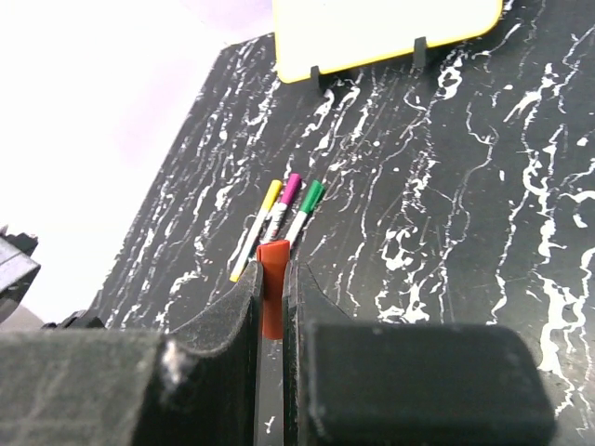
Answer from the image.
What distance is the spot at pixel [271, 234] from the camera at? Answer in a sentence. The camera is 44.7 centimetres from the spot at pixel [271, 234].
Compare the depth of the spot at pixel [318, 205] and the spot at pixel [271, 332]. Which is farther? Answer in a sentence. The more distant is the spot at pixel [318, 205].
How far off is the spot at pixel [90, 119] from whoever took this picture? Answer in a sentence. The camera is 67.3 centimetres from the spot at pixel [90, 119].
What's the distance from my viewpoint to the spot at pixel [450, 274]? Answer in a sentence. The camera is 30.1 centimetres from the spot at pixel [450, 274].
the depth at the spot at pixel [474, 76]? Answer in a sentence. I'd say 36.7 centimetres.
